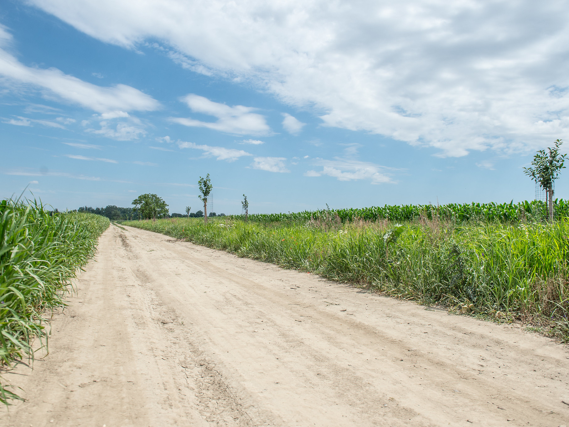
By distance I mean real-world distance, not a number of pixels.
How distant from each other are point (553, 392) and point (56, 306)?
5.83 metres

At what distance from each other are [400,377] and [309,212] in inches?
987

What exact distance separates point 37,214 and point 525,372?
7622 mm

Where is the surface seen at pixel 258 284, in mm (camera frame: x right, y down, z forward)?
(-535, 1476, 6650)

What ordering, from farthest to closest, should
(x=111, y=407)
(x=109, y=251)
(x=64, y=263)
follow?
(x=109, y=251)
(x=64, y=263)
(x=111, y=407)

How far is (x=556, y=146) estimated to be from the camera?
39.2 feet

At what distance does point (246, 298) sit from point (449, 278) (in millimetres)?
3326

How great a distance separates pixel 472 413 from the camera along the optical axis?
2.43m

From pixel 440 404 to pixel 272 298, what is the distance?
3391 mm

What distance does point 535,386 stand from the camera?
2.83m

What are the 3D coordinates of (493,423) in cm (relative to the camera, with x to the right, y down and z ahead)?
(147, 148, 233)

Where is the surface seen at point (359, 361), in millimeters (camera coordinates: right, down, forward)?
(734, 1465, 3217)

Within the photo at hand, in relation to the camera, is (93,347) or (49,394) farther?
(93,347)

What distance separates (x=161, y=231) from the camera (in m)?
30.4

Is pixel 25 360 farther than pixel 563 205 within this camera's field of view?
No

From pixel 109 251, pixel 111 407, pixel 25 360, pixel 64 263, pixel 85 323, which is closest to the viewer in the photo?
pixel 111 407

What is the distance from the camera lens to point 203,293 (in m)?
5.84

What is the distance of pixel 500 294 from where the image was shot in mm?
4591

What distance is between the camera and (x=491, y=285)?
4.85m

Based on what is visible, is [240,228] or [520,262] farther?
[240,228]

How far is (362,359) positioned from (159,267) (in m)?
6.75

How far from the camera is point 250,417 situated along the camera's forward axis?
7.65 feet

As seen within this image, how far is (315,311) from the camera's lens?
15.8 ft
